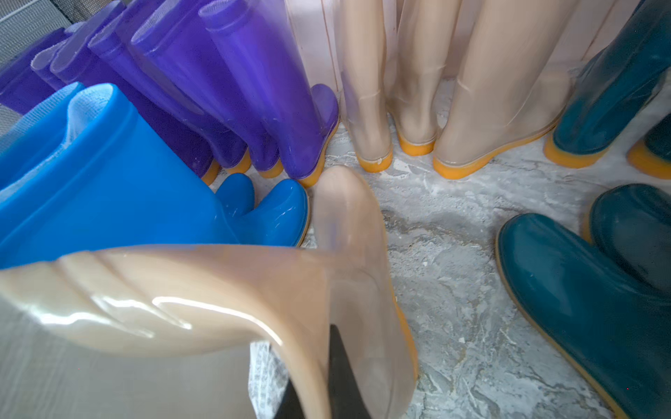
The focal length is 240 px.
The spot at pixel 81,202 is how far from the camera? Give it in inches.
=> 5.7 in
Determine whether the spot at pixel 533,312 is positioned farther from the camera than the spot at pixel 310,348. True or false?
=> True
Tell me the distance between the camera and the spot at pixel 495,212. Give it in inches.
=> 12.7 in
The spot at pixel 589,209 is how far from the camera? Give it in inches.
=> 11.0 in
At what distance from the camera does the spot at pixel 93,229 appear? Give it in inches.
=> 6.0 in
Camera distance of the spot at pixel 513,158? Give it in inches.
=> 14.0 in
